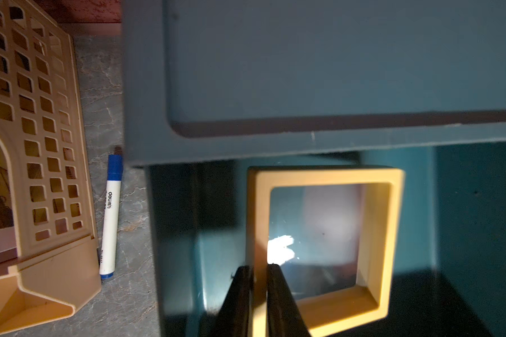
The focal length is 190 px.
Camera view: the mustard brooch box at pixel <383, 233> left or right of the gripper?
Right, I think.
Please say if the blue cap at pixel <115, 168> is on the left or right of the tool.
Hmm, left.
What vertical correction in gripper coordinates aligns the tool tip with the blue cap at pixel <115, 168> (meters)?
The gripper should go 0.024 m down.
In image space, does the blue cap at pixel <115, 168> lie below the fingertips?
No.
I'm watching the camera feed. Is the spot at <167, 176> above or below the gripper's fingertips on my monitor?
In the image, the spot at <167, 176> is above the gripper's fingertips.
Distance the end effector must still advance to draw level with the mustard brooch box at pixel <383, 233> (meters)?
Roughly 0.023 m ahead of the tips.
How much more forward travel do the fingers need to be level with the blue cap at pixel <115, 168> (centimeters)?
15.4 cm ahead.
